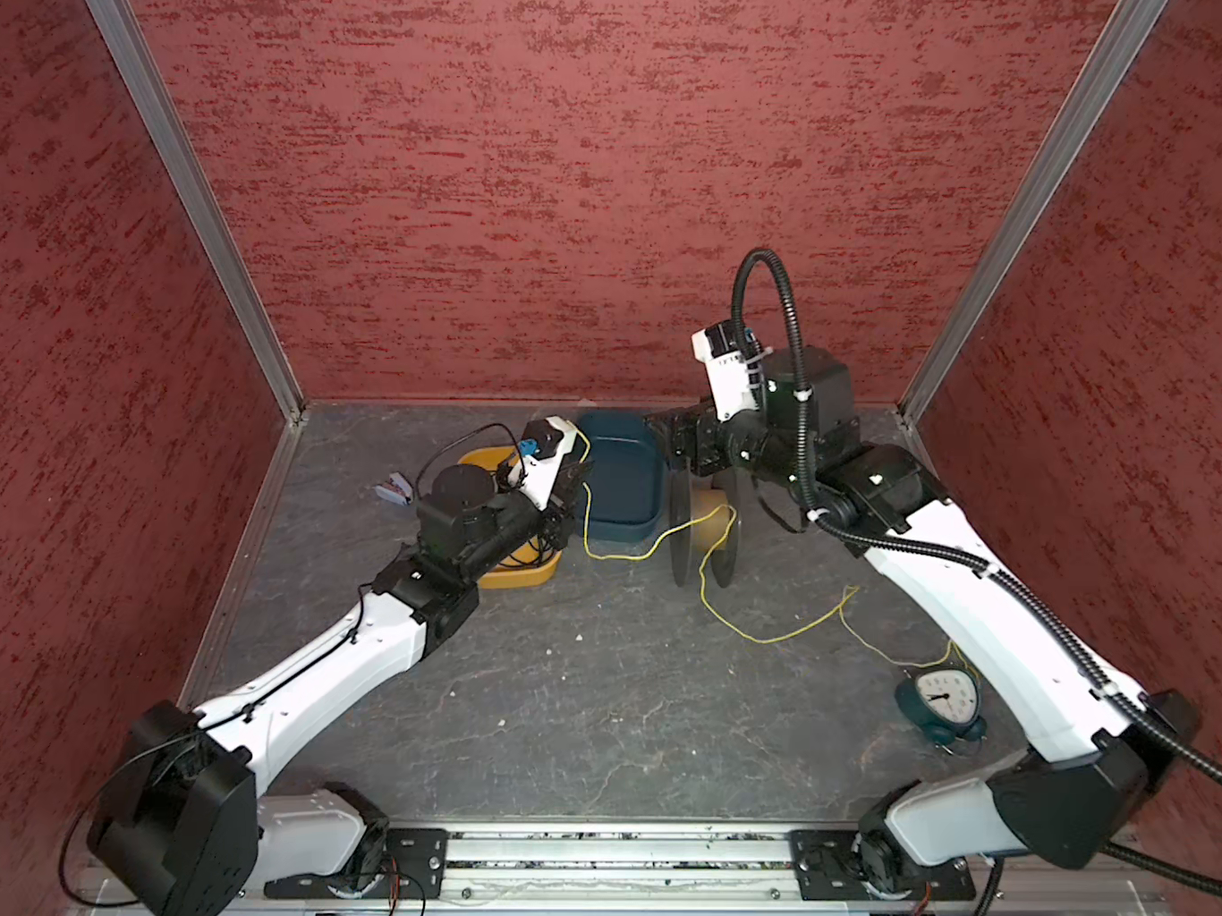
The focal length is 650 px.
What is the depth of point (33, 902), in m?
0.685
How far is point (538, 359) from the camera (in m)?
1.186
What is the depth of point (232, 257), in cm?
101.2
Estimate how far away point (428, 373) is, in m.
1.229
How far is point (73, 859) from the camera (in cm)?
74.4
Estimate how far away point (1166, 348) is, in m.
0.738
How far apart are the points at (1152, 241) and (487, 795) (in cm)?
103.8
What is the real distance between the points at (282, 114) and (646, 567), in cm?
81.4
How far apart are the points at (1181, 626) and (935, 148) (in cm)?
66.2
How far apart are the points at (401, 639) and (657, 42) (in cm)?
74.0
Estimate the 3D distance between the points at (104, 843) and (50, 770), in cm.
37.8
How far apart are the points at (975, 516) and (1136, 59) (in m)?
0.656
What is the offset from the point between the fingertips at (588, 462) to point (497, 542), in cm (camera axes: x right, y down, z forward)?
-9.3, 8.2, -10.3
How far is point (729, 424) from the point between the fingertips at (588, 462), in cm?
19.1
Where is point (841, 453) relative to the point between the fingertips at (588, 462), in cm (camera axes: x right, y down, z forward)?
20.6, -0.5, -21.8
